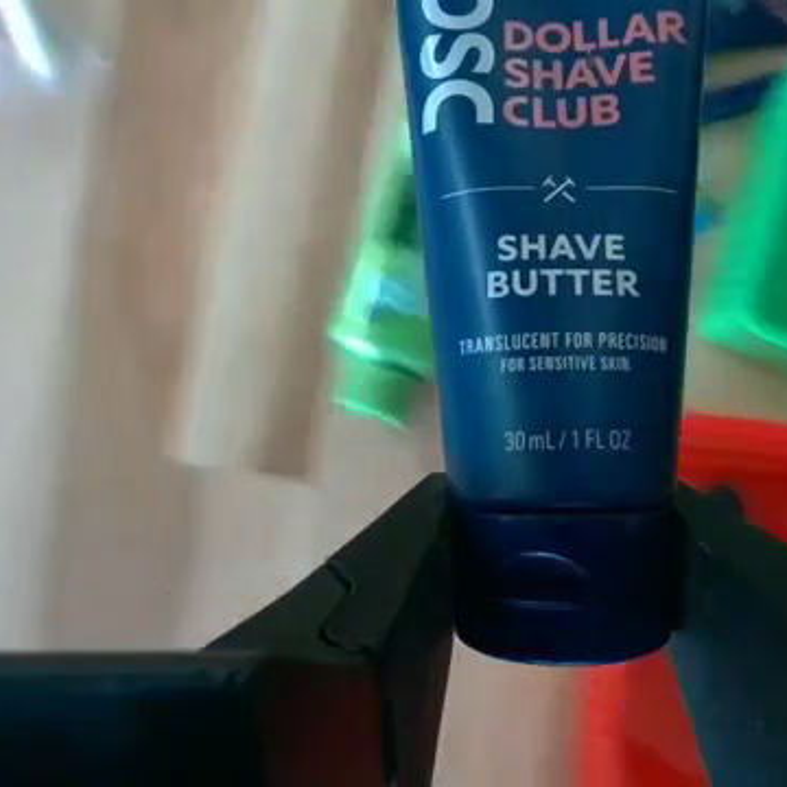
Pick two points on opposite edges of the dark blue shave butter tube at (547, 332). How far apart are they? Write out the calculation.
Physical size ≈ 3.1 cm
Edge pixels: (433, 332), (685, 332)
Size in pixels = 685 - 433 = 252 px
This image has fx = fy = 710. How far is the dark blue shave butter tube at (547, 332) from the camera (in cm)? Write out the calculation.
Distance from the camera = focal length · physical size / size in pixels = 710 · 3.1 / 252 = 8.7 cm
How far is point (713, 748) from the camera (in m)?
0.082
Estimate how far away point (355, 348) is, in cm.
21.2
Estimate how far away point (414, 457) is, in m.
0.234
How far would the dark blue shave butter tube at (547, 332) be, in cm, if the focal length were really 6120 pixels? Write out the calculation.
Distance from the camera = focal length · physical size / size in pixels = 6120 · 3.1 / 252 = 75.3 cm
